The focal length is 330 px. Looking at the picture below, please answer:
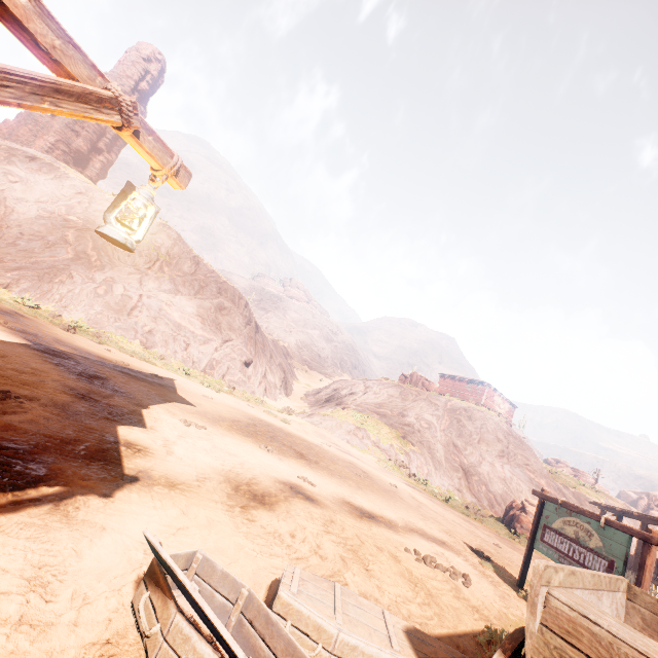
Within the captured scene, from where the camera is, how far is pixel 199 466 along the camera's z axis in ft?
20.7

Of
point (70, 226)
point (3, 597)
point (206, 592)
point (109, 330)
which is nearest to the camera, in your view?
point (3, 597)

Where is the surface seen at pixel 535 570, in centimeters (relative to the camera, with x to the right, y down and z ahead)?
(136, 159, 217)

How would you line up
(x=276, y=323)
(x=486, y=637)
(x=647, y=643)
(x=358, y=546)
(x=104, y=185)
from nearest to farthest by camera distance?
(x=647, y=643), (x=486, y=637), (x=358, y=546), (x=276, y=323), (x=104, y=185)

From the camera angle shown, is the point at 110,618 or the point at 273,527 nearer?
the point at 110,618

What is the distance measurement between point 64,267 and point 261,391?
1803cm

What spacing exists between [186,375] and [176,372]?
0.99 metres

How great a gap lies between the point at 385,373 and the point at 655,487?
216ft

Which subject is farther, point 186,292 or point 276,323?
point 276,323

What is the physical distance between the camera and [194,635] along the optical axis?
2.09 meters

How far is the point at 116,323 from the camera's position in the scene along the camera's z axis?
23875 millimetres

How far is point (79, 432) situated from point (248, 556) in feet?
11.6

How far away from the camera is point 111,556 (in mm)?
2963

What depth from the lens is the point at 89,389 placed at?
821 cm

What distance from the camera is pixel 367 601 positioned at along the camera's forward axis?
333 centimetres

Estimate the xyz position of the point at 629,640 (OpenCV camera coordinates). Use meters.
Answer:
(1.67, 1.73, 1.83)

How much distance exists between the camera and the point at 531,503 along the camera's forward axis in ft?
64.1

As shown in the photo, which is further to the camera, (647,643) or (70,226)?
(70,226)

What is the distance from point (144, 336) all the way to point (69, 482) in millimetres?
23573

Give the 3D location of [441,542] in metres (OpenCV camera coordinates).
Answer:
(3.04, 5.76, 8.88)

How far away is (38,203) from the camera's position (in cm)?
3112

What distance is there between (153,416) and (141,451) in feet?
9.66

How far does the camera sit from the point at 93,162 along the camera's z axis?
49688 millimetres
